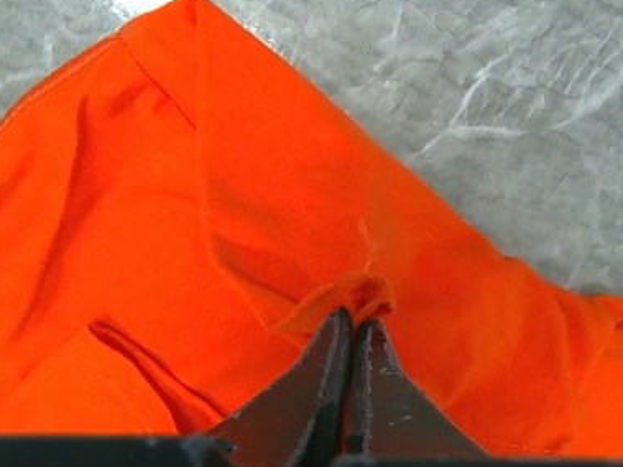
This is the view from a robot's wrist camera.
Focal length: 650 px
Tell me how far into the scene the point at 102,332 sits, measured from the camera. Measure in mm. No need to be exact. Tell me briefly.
Close to 232 mm.
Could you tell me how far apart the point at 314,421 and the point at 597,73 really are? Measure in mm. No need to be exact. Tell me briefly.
Estimated: 207 mm.
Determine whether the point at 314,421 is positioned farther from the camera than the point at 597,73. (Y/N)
N.
